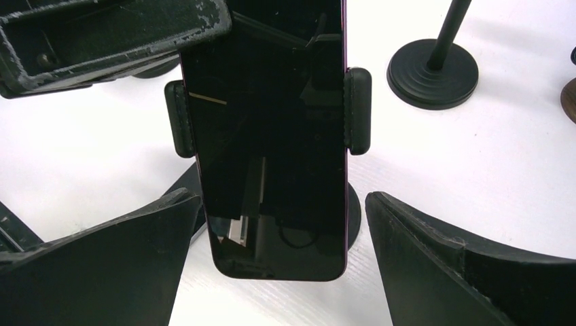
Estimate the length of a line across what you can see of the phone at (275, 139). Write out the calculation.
Physical span ≈ 6.4 cm
Opposite edges: (194, 141), (344, 139)
Span in pixels = √((344 - 194)² + (141 - 139)²) = 150 px
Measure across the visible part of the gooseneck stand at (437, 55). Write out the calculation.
Physical span ≈ 9.8 cm
Opposite edges: (391, 60), (468, 52)
Span in pixels = √((468 - 391)² + (60 - 52)²) = 77 px
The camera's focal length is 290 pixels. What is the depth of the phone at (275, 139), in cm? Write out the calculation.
Depth = focal length × physical span / span in pixels = 290 × 6.4 / 150 = 12.4 cm
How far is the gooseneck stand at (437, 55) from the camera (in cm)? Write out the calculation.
Depth = focal length × physical span / span in pixels = 290 × 9.8 / 77 = 36.9 cm
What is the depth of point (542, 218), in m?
0.299
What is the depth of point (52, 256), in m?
0.063
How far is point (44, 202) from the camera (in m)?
0.387
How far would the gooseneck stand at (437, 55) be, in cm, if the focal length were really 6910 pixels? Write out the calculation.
Depth = focal length × physical span / span in pixels = 6910 × 9.8 / 77 = 879.5 cm
